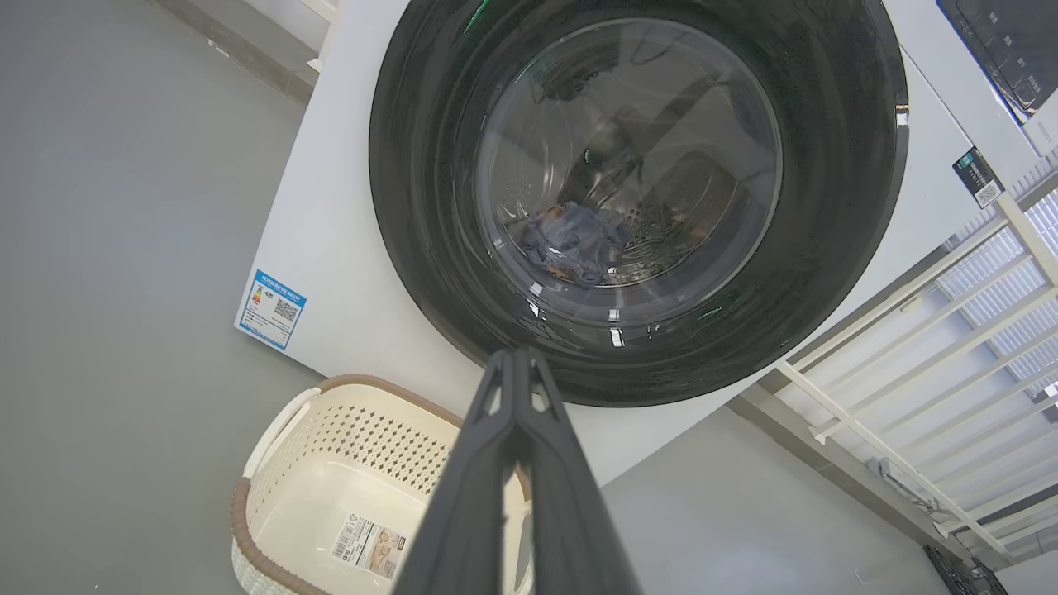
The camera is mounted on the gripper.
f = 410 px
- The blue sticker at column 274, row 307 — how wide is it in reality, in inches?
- About 2.7 inches
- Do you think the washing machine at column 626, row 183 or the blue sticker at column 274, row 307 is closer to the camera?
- The washing machine
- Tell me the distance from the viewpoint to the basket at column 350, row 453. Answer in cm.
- About 49.7 centimeters
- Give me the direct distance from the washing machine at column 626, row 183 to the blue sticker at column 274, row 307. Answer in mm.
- About 441 millimeters
